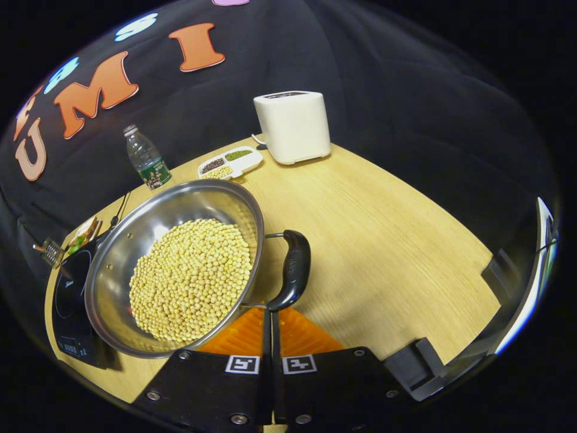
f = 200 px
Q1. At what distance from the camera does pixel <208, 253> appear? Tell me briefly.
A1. Roughly 0.230 m from the viewpoint.

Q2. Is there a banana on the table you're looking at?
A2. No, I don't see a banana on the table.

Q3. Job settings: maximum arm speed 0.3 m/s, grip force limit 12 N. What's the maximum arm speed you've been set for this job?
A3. 0.3 m/s

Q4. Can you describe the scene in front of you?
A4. A light wooden table stands in front of a dark cloth backdrop with colourful letters on it. On the table are a metal pan of pale yellow beans, a plastic bottle, a white divided dish and a white appliance that looks like a toaster. My gripper's orange-tipped fingers are at the bottom of the view, by the pan's black handle.

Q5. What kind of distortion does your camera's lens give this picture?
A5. It's a wide fisheye view, with curved edges and black corners.

